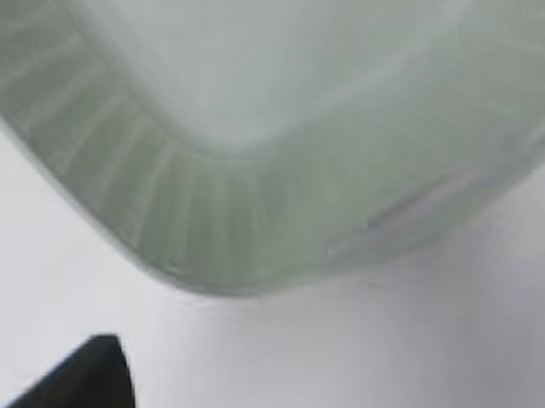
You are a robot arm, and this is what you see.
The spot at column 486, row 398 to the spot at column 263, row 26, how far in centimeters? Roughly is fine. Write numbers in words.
Sixteen centimetres
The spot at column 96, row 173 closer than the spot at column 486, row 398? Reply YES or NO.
YES
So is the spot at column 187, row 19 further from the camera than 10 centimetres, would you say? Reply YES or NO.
YES
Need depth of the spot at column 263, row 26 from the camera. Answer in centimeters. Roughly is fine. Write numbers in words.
Twenty-six centimetres
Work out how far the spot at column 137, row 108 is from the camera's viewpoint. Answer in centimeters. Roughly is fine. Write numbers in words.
Twenty-six centimetres
